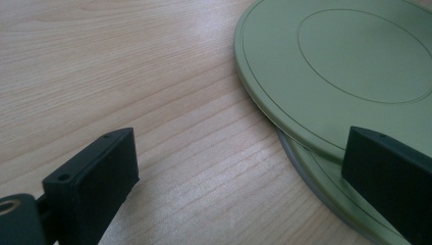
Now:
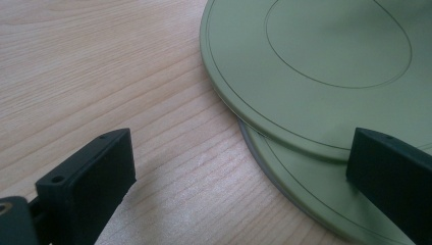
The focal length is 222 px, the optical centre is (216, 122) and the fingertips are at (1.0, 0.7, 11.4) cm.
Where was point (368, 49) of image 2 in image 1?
[400, 67]
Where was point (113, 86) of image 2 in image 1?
[149, 88]
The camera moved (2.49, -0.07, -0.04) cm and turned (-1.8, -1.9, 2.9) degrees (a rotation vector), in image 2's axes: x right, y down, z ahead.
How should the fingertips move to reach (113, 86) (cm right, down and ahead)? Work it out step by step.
In image 1: (149, 88)
Lens distortion: small
With the camera's turn undone = (149, 88) rotated by (1.8, 1.9, -2.9) degrees = (155, 84)
Shift in x = 155 - 113 = 42 px
Pixels from centre = 155 - 216 = -61 px
Depth = (focal length * move right - pixels from centre * move ahead) / shift = (222 * 2.49 - (-61) * (-0.04)) / 42 = (552.78 - 2.44) / 42 = 550.34 / 42 = 13.1 cm
Right of the camera = (x - centre x) * depth / focal length = (113 - 216) * 13.1 / 222 = -6.1 cm
Down from the camera = (y - centre y) * depth / focal length = (86 - 122) * 13.1 / 222 = -2.1 cm
From the fingertips = (right, down, depth) - fingertips = (-6.1, -2.1, 13.1) - (1.0, 0.7, 11.4) = (-7.1, -2.8, 1.7) cm
Between the fingers? no
